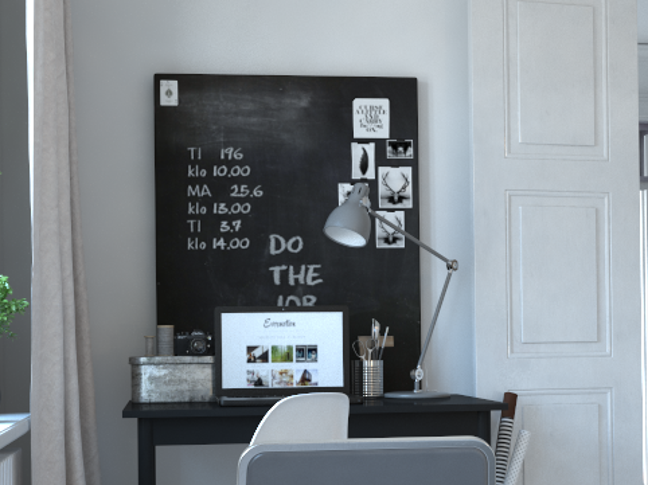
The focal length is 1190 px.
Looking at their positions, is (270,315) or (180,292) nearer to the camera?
(270,315)

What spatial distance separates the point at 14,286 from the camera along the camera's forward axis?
420 centimetres

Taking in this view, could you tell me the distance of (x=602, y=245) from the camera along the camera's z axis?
4.39 meters

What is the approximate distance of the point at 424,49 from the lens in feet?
14.6

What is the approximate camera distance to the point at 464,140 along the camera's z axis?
445 cm

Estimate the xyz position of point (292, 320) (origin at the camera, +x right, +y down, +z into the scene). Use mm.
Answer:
(-104, 258, 3929)

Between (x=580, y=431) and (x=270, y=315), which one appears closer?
(x=270, y=315)

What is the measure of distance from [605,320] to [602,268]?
0.63ft

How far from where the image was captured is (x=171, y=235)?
4228 mm

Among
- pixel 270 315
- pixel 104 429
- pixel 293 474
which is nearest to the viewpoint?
pixel 293 474

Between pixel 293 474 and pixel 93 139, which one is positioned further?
pixel 93 139

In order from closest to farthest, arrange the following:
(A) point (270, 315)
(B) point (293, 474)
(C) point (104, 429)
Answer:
(B) point (293, 474) < (A) point (270, 315) < (C) point (104, 429)

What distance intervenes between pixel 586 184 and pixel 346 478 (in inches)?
107

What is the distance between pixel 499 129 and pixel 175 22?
1.22 meters

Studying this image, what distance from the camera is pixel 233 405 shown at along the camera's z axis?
3.57 meters

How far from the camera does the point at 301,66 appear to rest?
439 cm

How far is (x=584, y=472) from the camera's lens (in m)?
4.29

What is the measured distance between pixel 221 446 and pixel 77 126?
125 cm

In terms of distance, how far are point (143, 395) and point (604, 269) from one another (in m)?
1.75

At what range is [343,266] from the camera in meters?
4.30

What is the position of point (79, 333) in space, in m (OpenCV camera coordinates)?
(-0.80, 0.30, 3.89)

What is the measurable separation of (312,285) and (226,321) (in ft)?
1.57

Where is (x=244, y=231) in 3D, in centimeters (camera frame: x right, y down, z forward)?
(-28, -4, 426)
